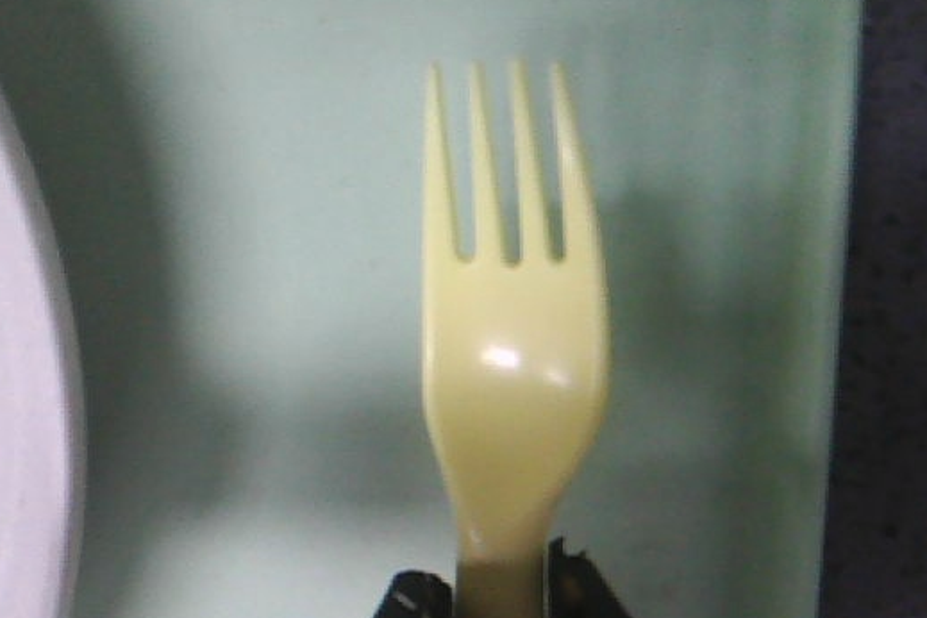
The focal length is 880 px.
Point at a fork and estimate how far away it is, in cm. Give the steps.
Position in the image: (515, 331)
Opposite edges: (436, 453), (584, 453)
Apparent size = 584 - 436 = 148 px
Real size ≈ 1.9 cm
Depth = focal length · real size / apparent size = 880 · 1.9 / 148 = 11.3 cm
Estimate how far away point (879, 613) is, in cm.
15.1
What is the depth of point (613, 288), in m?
0.140
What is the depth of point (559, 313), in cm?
11.1
